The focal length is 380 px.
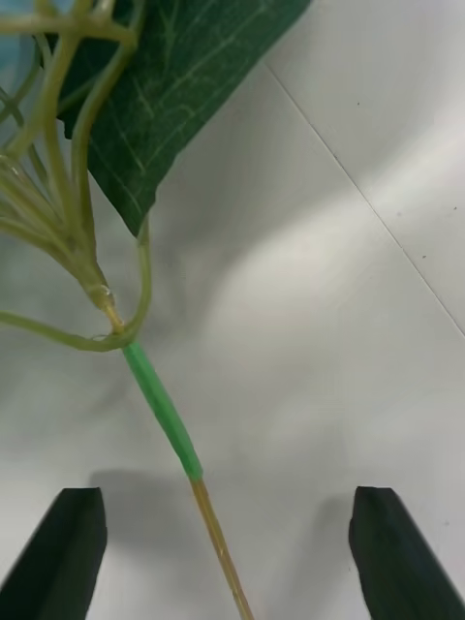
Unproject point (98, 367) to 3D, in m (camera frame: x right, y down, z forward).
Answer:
(-0.036, 0.016, 0.102)

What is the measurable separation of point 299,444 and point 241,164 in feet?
0.259

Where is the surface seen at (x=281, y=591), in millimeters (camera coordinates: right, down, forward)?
(16, 87, 117)

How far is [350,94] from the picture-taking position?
3.78 inches

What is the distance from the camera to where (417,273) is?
0.104 meters

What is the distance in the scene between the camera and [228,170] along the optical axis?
9.7cm

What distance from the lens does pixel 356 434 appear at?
11.0cm

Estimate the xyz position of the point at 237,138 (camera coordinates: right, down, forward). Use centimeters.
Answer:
(0.2, -4.4, 9.6)

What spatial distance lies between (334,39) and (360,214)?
0.044 m

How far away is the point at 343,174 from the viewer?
0.325 feet

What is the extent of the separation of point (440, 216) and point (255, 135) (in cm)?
5.4

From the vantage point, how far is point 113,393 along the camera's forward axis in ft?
0.340

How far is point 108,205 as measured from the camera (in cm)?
9.7

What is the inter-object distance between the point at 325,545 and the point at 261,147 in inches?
4.61

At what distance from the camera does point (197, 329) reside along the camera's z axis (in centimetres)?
10.3

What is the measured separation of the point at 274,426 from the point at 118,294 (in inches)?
2.24

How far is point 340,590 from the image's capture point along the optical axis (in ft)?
0.386

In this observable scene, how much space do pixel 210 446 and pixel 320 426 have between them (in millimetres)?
32
